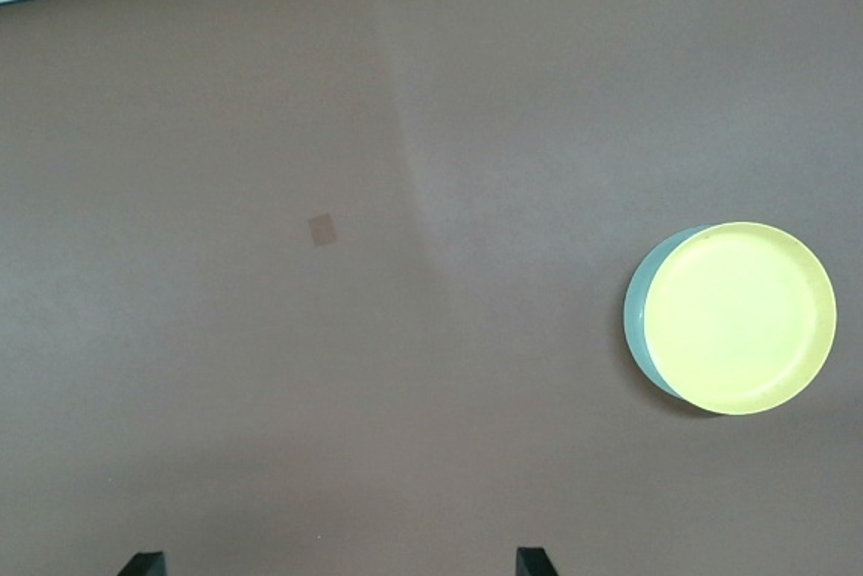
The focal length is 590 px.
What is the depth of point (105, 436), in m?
0.614
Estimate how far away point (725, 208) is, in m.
0.591
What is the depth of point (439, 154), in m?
0.594
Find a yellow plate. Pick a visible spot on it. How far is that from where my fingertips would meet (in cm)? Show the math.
Where the fingertips would meet: at (344, 560), depth ≈ 16.4 cm
Yellow plate: at (739, 309), depth ≈ 57.9 cm
Forward = object depth - fingertip depth = 57.9 - 16.4 = 41.5 cm
Right of the fingertips ≈ 36.4 cm
Down from the fingertips ≈ -9.1 cm
Total distance = √(forward² + right² + down²) = √(41.5² + 36.4² + (-9.1)²) = 55.9 cm
